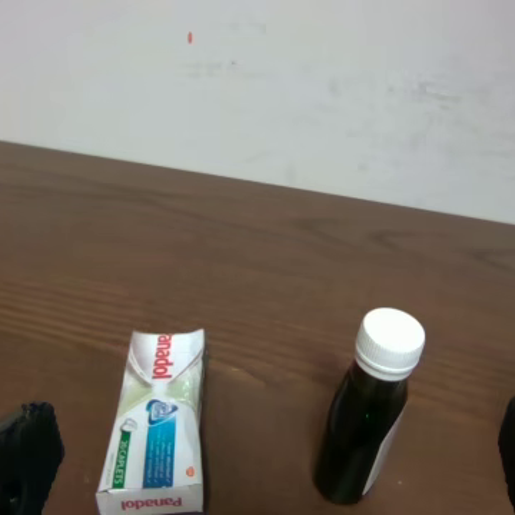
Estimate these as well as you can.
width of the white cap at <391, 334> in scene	28 millimetres.
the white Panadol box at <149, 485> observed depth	224 millimetres.
